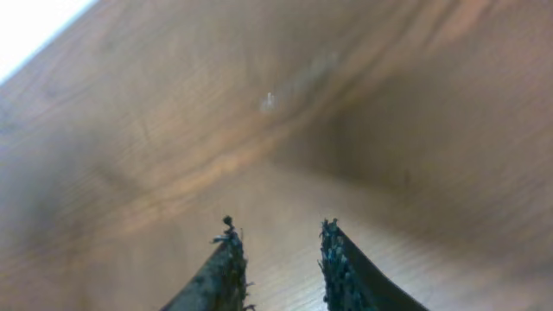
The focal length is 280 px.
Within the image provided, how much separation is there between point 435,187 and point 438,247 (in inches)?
1.64

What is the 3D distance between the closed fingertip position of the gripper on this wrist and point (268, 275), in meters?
0.146

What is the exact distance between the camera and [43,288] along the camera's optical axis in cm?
30.4

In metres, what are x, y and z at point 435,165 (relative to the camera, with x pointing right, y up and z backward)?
(0.117, -0.008, -0.202)

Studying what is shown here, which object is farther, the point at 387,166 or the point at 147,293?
the point at 147,293

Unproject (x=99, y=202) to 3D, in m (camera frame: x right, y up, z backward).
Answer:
(-0.189, -0.053, -0.303)

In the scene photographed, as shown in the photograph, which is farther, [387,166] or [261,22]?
[261,22]

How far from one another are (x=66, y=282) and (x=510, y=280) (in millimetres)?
393

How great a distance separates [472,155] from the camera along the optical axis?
0.196 meters

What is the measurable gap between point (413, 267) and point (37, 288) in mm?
382

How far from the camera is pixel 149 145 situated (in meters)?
0.296

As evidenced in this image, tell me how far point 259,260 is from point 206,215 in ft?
0.211

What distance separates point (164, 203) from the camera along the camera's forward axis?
0.274 metres

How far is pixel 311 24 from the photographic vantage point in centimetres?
26.1

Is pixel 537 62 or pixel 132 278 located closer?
pixel 537 62

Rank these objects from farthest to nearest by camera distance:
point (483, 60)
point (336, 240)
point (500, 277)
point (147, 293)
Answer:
1. point (147, 293)
2. point (483, 60)
3. point (500, 277)
4. point (336, 240)

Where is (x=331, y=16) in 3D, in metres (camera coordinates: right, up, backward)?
(0.053, 0.126, -0.256)

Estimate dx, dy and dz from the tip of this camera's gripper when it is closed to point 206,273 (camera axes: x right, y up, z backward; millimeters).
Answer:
(-17, 4, 24)

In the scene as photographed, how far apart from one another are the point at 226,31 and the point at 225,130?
0.110m

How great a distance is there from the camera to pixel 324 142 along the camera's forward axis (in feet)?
0.766

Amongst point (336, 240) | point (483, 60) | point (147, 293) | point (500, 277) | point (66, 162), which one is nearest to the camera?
point (336, 240)

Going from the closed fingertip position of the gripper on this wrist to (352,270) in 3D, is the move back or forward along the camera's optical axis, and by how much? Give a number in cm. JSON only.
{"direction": "back", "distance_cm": 2.6}

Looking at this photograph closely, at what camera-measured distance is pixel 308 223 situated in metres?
0.224

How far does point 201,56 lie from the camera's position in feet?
0.977

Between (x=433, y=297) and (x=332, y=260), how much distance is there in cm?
15.4

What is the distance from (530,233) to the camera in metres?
0.176

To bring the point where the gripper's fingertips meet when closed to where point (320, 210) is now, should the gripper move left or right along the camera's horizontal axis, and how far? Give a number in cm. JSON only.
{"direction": "right", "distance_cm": 3.7}
